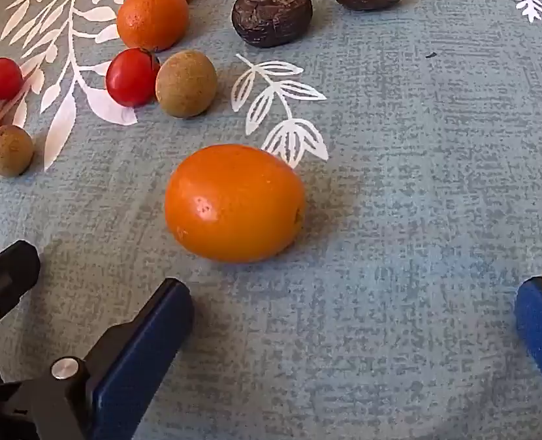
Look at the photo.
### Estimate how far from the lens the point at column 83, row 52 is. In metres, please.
0.221 m

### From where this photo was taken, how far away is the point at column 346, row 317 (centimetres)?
11.0 cm

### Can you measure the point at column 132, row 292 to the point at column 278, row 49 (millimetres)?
127 mm

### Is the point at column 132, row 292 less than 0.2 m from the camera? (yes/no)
yes

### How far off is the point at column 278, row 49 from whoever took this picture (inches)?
7.1 in

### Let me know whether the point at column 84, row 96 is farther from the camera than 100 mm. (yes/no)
yes

